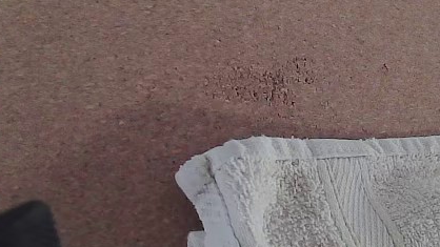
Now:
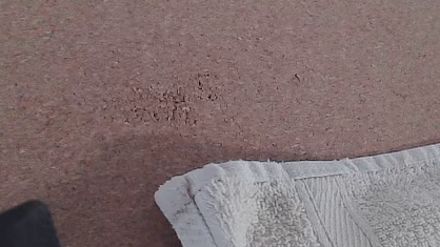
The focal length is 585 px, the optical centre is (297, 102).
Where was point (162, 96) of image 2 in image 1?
[262, 76]
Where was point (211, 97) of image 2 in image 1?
[307, 80]
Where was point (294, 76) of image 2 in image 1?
[383, 65]
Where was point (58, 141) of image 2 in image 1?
[159, 114]
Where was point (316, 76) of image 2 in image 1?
[402, 67]
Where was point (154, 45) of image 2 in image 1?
[254, 27]
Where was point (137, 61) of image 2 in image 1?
[238, 41]
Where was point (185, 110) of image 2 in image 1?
[283, 92]
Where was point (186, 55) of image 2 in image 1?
[285, 38]
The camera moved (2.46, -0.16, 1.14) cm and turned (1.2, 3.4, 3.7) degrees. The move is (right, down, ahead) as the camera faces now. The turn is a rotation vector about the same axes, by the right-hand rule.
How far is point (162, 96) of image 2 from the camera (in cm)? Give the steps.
Match in image 1: (262, 76)
Lens distortion: small
Corrected for the turn = (262, 76) rotated by (-1.2, -3.4, -3.7) degrees = (226, 92)
Parallax in x = 226 − 162 = 64 px
Pixels from centre = 226 − 297 = -71 px
Depth = (focal length × move right − pixels from centre × move ahead) / parallax = (585 × 2.46 − (-71) × 1.14) / 64 = (1439.1 − (-80.94)) / 64 = 1520.04 / 64 = 23.8 cm
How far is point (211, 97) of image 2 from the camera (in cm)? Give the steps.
Match in image 1: (307, 80)
Lens distortion: small
Corrected for the turn = (307, 80) rotated by (-1.2, -3.4, -3.7) degrees = (271, 93)
Parallax in x = 271 − 211 = 60 px
Pixels from centre = 271 − 297 = -26 px
Depth = (focal length × move right − pixels from centre × move ahead) / parallax = (585 × 2.46 − (-26) × 1.14) / 60 = (1439.1 − (-29.64)) / 60 = 1468.74 / 60 = 24.5 cm
